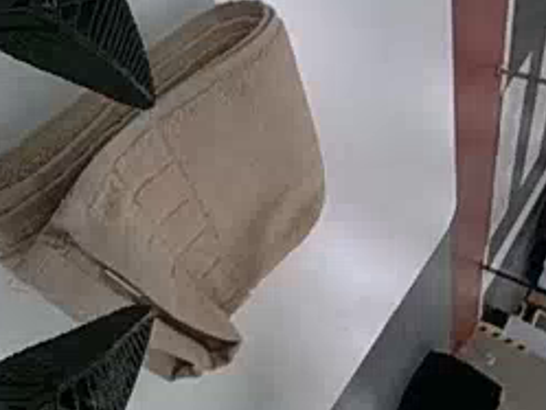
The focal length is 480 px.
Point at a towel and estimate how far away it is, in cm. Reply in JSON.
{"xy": [148, 207], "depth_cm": 27.2}
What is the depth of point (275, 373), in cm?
53.3
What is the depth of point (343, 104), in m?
0.442
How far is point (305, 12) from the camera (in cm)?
35.6
